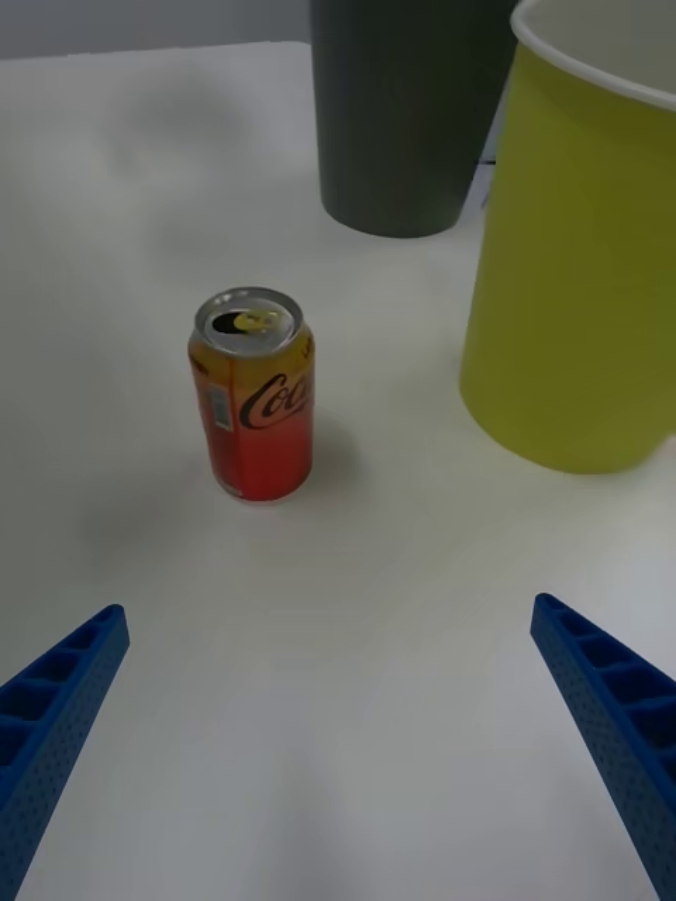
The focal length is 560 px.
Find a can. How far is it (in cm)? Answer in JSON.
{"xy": [254, 396], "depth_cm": 27.6}
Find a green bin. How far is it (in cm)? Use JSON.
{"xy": [587, 268], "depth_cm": 27.4}
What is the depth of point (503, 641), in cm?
30.4
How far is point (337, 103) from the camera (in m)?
0.498
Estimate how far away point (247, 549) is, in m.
0.331
